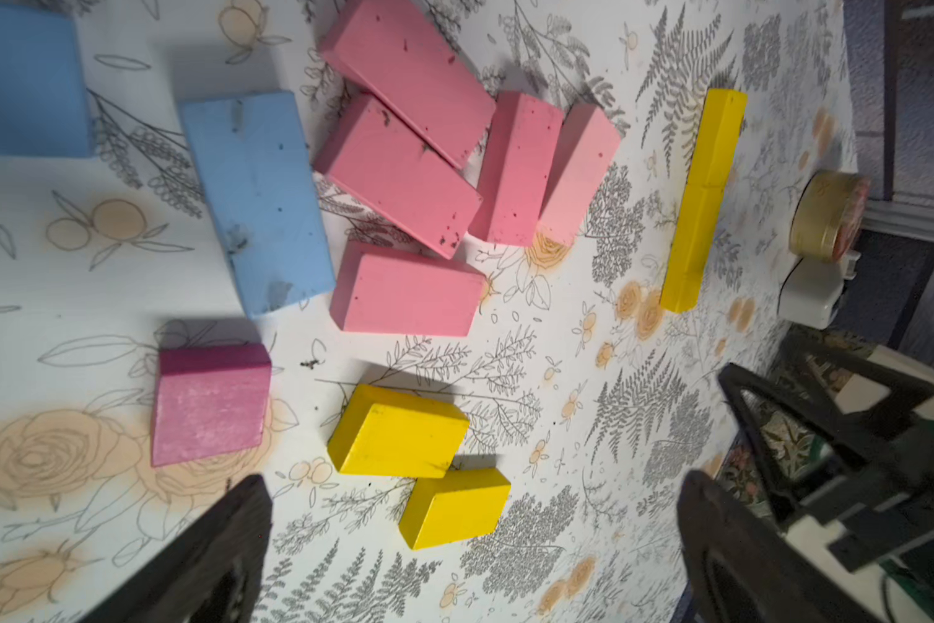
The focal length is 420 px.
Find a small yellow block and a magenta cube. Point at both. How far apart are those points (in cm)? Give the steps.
Small yellow block: pixel (724, 105), depth ≈ 27.5 cm
Magenta cube: pixel (212, 384), depth ≈ 12.7 cm
Offset in the image plane ≈ 27.8 cm
Depth offset = 27.5 − 12.7 = 14.8 cm
Total distance = √(offset in the image plane² + depth offset²) = √(27.8² + 14.8²) = 31.5 cm
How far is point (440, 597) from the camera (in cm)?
25.7
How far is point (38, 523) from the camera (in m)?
0.122
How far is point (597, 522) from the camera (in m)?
0.370
